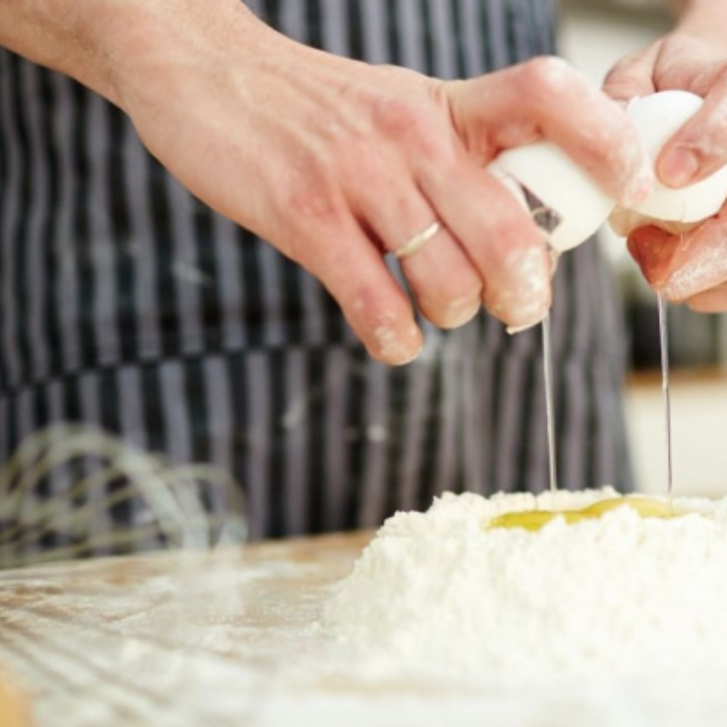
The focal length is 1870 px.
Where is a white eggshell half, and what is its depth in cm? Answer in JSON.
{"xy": [655, 139], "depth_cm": 59.3}
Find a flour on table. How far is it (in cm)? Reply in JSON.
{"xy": [591, 591], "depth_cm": 55.7}
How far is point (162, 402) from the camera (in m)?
0.787
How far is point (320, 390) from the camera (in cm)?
80.3
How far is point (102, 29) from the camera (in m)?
0.610
